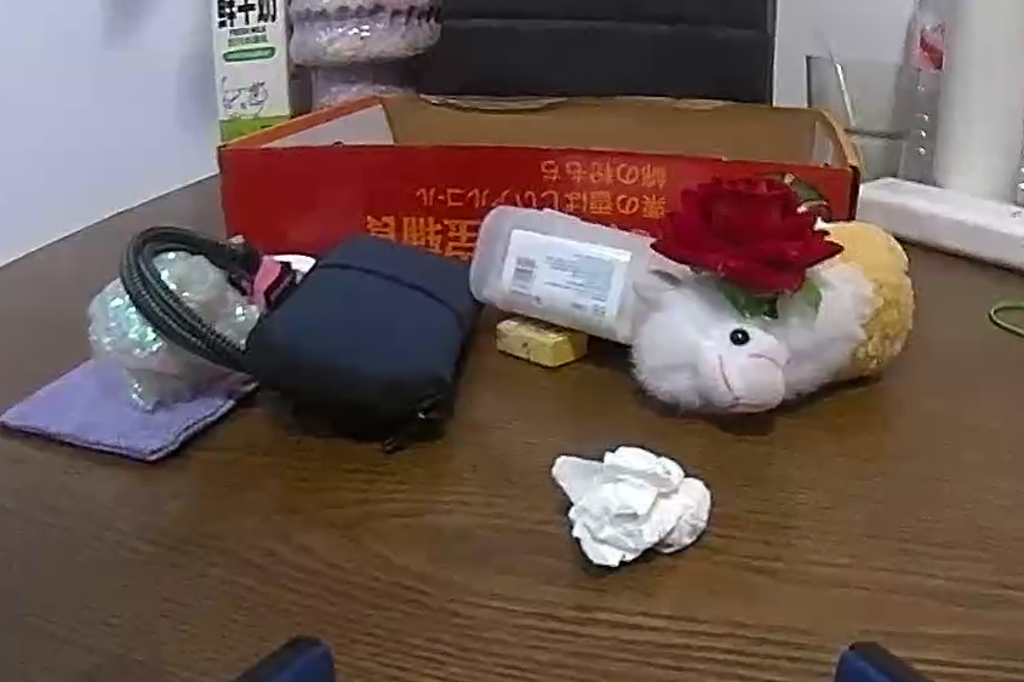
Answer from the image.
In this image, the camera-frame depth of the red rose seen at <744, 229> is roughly 28.8 cm.
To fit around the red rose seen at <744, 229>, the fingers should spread 5.3 cm.
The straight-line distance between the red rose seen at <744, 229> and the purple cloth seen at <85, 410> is 25.5 cm.
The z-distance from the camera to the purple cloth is 31.2 cm.
